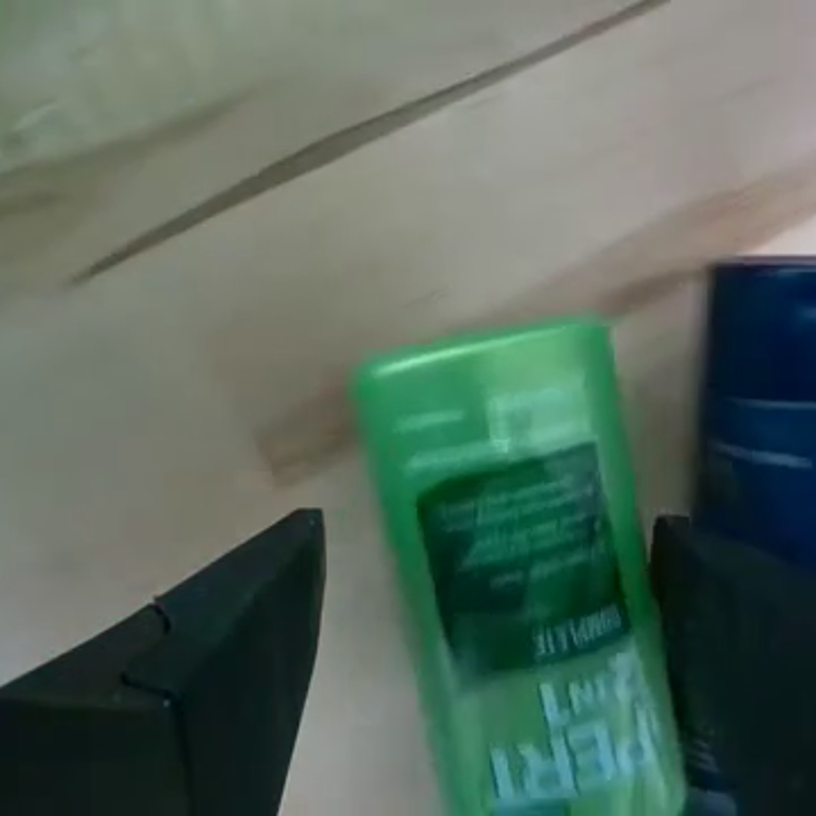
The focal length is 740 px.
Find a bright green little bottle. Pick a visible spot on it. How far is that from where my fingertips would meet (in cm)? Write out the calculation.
Where the fingertips would meet: at (491, 542), depth ≈ 11.0 cm
Bright green little bottle: at (513, 488), depth ≈ 10.0 cm
Forward = object depth − fingertip depth = 10.0 − 11.0 = -1.0 cm
Right of the fingertips ≈ 0.2 cm
Down from the fingertips ≈ -0.9 cm
Straight-line distance = √(forward² + right² + down²) = √((-1.0)² + 0.2² + (-0.9)²) = 1.4 cm
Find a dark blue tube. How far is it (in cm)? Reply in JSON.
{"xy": [803, 409], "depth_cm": 9.7}
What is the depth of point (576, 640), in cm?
10.2
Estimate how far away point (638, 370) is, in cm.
12.8
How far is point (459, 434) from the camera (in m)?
0.100
